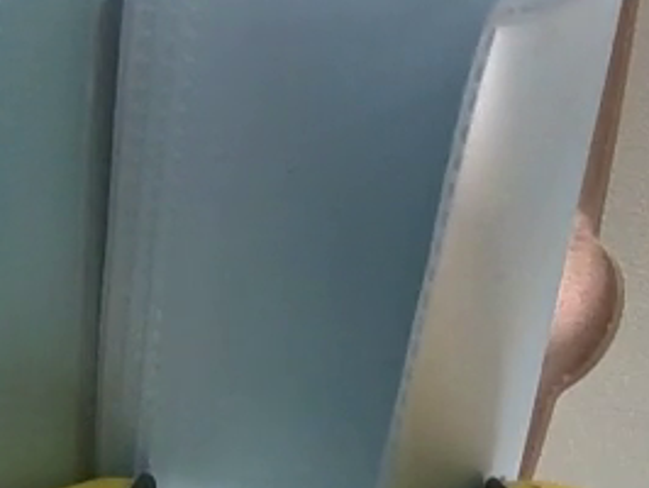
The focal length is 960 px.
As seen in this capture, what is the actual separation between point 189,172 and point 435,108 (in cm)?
2.1

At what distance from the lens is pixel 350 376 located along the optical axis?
0.293ft

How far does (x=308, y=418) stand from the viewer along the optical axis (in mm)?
91

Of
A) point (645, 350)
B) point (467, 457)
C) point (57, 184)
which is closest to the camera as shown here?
point (57, 184)

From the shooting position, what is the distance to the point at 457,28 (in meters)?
0.078

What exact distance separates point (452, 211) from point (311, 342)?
0.017 m

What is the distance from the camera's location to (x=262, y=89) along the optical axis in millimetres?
77

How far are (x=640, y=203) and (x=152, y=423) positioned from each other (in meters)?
0.076

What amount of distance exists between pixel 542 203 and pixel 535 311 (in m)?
0.013

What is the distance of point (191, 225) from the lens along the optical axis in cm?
8.1

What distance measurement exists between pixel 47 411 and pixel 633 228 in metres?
0.084

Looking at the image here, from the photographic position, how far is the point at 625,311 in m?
0.140

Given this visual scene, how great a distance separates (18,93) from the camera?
2.91 inches

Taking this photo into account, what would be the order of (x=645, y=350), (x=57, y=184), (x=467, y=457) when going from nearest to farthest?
(x=57, y=184) < (x=467, y=457) < (x=645, y=350)

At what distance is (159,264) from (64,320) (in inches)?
0.41

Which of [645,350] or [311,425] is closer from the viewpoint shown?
[311,425]

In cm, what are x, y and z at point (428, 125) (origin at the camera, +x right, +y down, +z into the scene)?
(0.9, -1.0, 8.1)

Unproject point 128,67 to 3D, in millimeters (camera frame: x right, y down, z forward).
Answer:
(-16, -14, 75)

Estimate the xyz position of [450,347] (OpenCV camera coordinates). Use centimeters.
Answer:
(1.2, 1.0, 9.1)

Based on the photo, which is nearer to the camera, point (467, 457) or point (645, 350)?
point (467, 457)

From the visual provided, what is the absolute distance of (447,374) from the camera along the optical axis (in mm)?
93

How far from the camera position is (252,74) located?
0.248 feet

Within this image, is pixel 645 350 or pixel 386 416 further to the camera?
pixel 645 350
